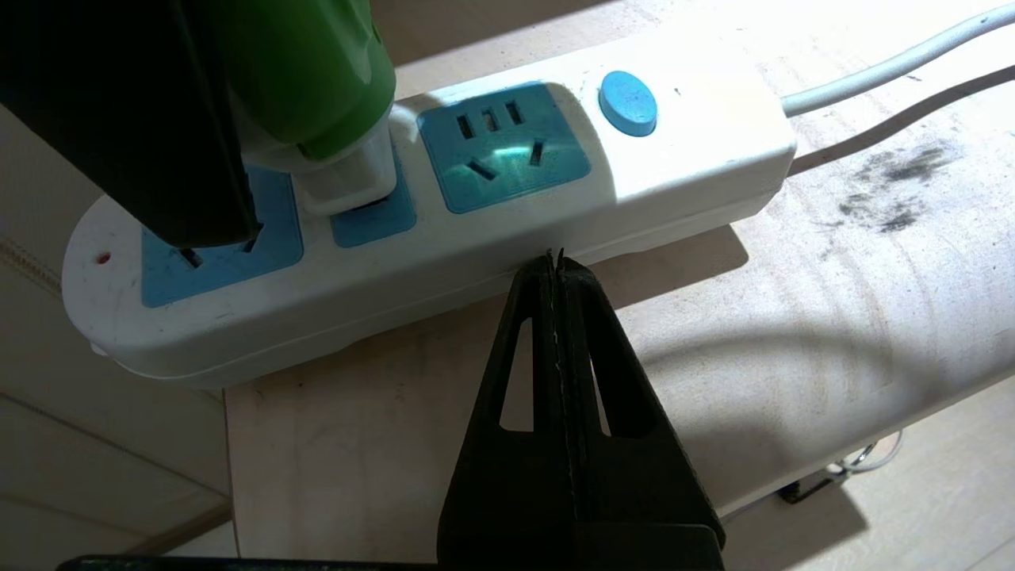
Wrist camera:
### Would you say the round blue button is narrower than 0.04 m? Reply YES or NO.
YES

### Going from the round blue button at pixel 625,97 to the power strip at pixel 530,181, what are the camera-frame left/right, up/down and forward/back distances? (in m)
left 0.028 m, then down 0.026 m, then back 0.008 m

